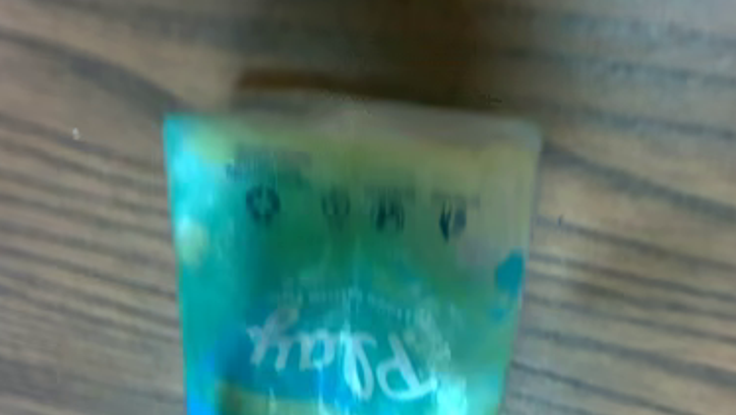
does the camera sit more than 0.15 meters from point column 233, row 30 Nope
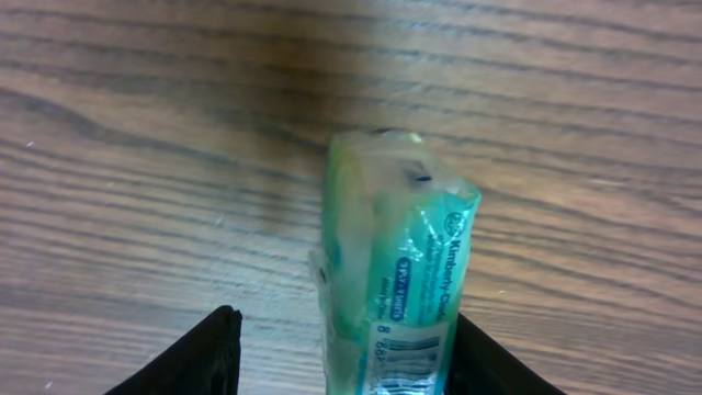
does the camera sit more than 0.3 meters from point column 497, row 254 Nope
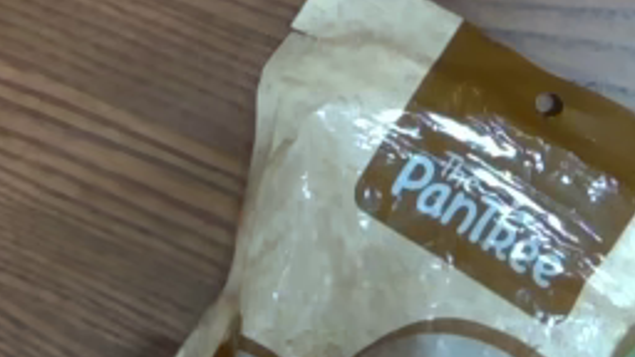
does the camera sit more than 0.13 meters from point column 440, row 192 Yep
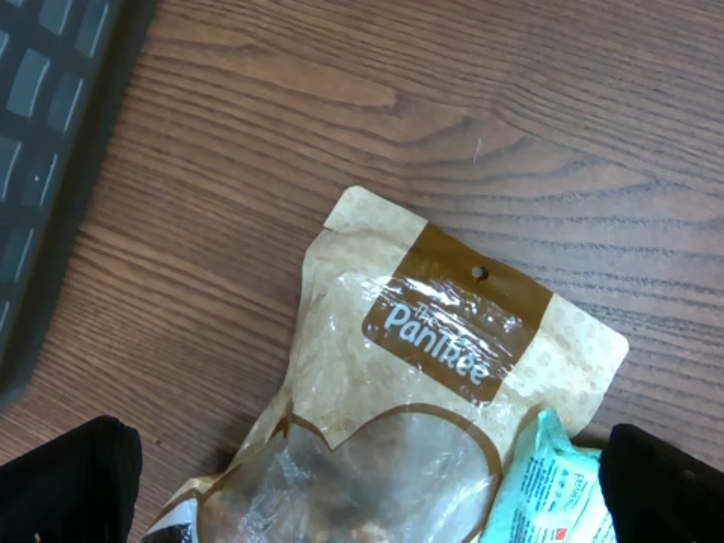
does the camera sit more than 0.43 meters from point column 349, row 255 Nope
